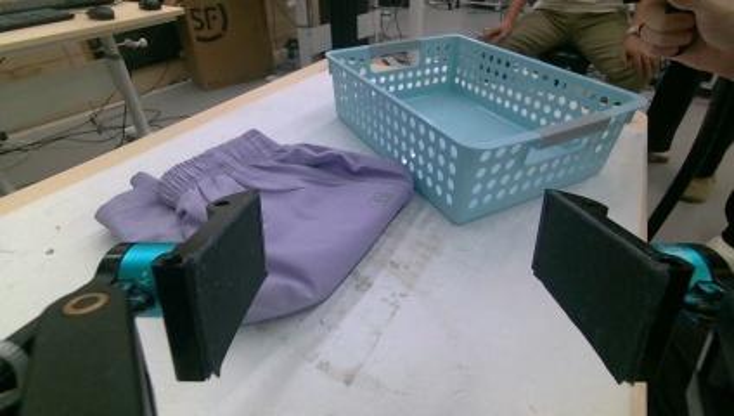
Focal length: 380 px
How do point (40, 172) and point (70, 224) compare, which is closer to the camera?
point (70, 224)
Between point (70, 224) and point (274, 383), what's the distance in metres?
0.261
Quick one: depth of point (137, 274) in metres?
0.078
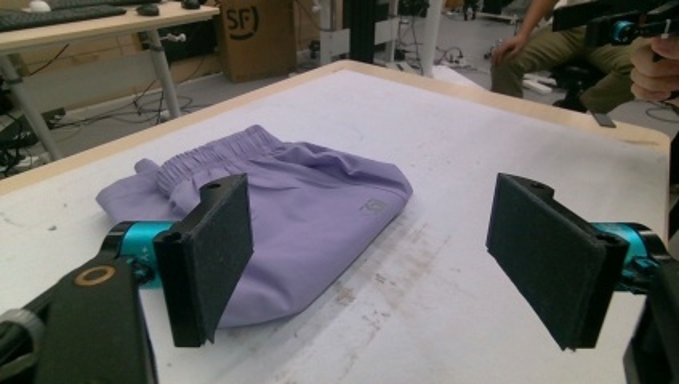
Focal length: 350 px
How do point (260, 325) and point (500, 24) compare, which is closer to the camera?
point (260, 325)
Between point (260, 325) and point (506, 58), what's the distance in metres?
1.755
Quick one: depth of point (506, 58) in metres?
1.603
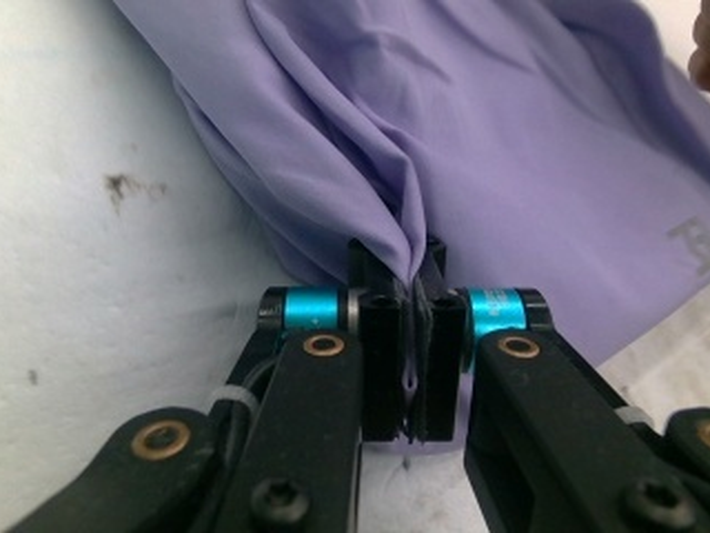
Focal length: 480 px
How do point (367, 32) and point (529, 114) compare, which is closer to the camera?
point (367, 32)
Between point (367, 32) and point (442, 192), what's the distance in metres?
0.045
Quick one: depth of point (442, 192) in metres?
0.112
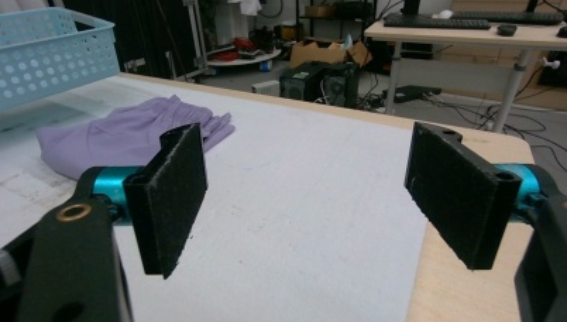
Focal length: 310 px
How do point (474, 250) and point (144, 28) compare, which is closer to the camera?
point (474, 250)
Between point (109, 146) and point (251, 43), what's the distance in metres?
2.928
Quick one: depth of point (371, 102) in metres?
2.210
